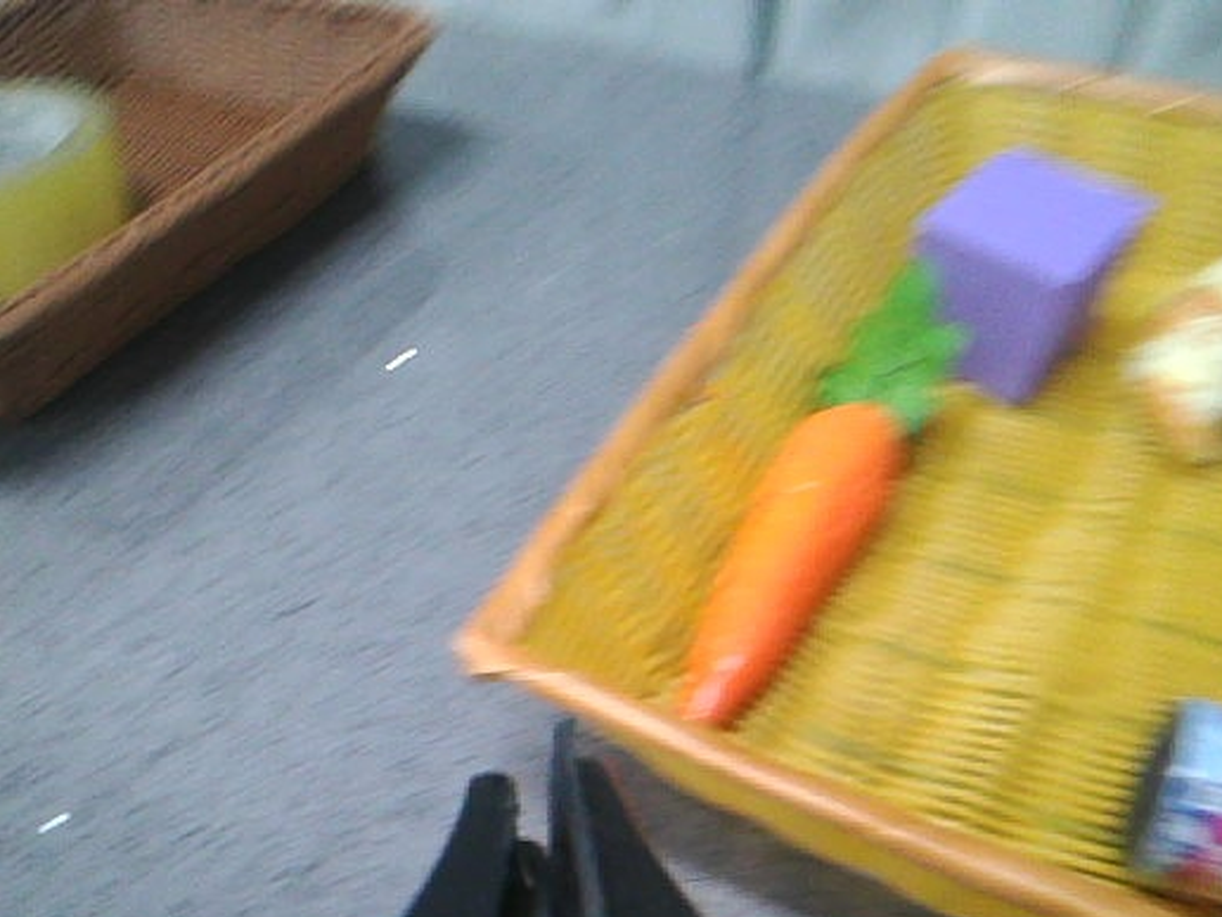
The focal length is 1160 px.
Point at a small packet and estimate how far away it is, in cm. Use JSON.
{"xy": [1208, 811], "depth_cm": 27.8}
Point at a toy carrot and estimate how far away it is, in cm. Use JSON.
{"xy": [820, 503], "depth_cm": 37.3}
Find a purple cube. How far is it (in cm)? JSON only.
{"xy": [1026, 238], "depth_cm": 42.0}
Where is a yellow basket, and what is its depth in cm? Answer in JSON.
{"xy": [1062, 581], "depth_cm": 39.2}
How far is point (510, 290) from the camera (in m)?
0.55
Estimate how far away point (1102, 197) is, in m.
0.43
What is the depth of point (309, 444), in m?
0.47
